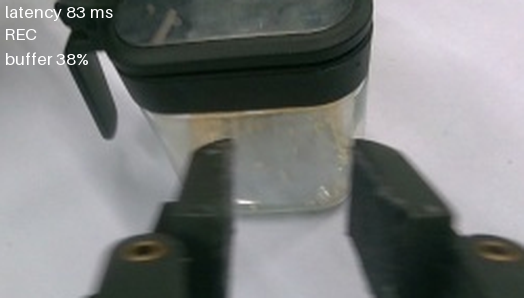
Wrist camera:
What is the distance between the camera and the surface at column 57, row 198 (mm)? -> about 201 mm
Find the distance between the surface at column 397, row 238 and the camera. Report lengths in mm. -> about 77 mm
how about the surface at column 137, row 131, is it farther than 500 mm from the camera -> nope
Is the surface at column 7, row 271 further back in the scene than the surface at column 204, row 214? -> yep
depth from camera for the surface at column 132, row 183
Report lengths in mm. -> about 200 mm
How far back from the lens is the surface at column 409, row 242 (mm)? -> about 74 mm
